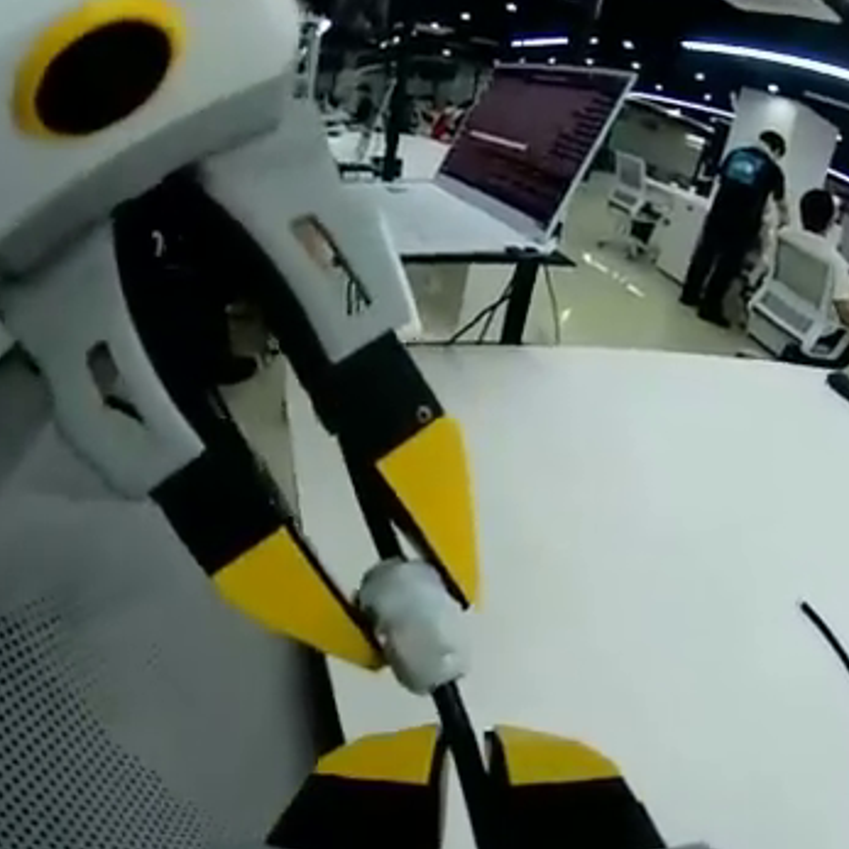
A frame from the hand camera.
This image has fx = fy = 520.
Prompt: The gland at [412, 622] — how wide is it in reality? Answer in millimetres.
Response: 19 millimetres

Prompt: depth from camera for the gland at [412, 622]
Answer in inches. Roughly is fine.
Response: 4 inches

